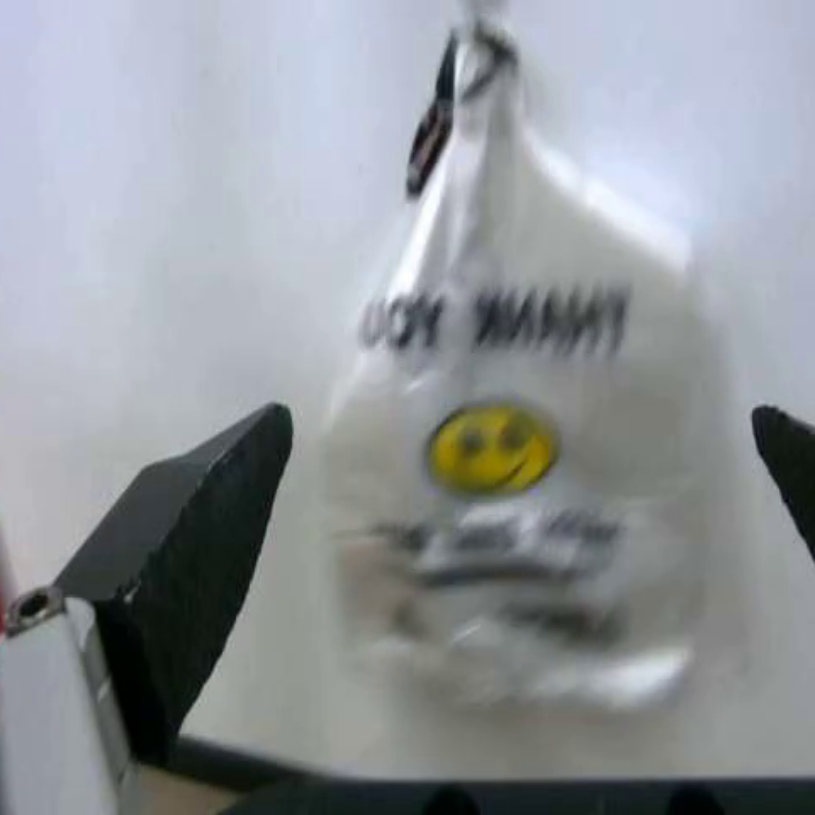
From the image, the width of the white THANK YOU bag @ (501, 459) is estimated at 28cm.
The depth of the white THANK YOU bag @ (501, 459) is 48cm.
